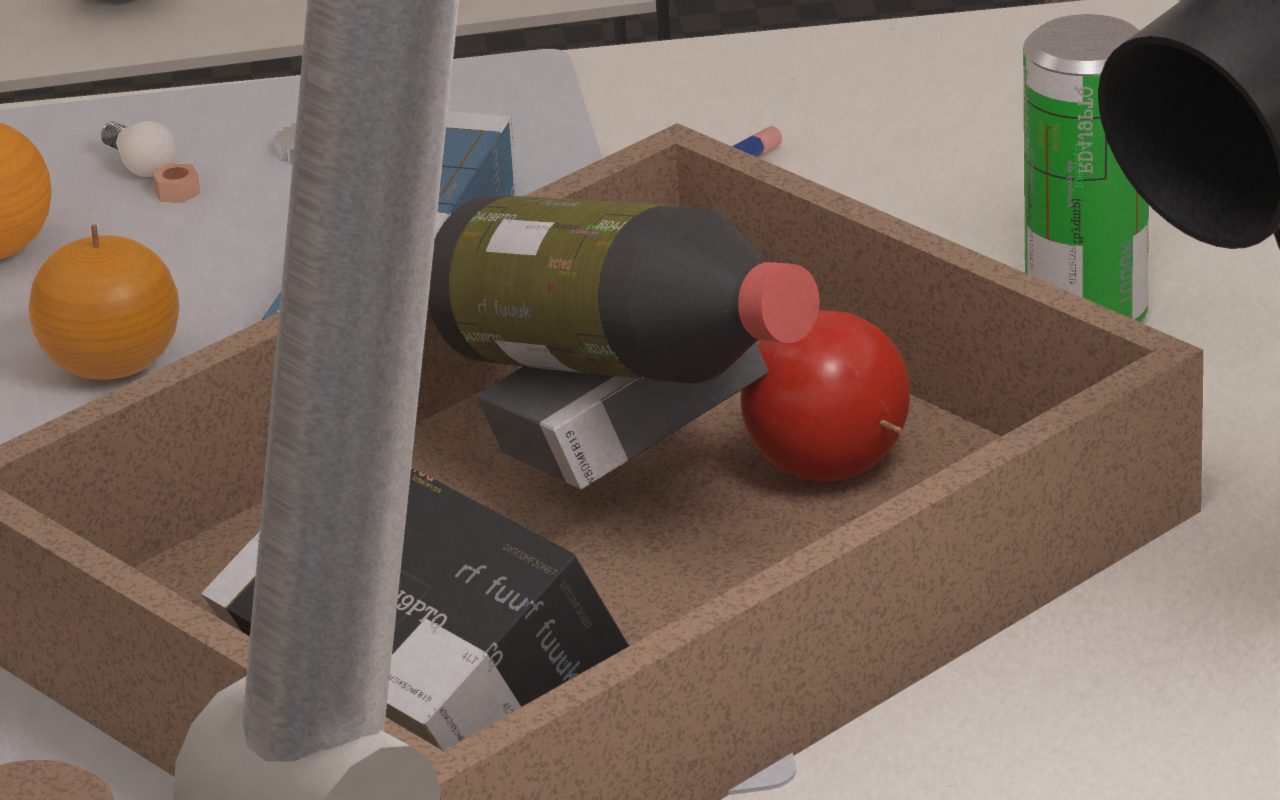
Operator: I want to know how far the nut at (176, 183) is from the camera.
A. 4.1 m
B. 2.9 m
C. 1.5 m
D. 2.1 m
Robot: D. 2.1 m
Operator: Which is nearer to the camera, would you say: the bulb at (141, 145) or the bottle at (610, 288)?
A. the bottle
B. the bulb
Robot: A. the bottle
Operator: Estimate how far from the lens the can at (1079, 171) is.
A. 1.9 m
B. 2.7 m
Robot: A. 1.9 m
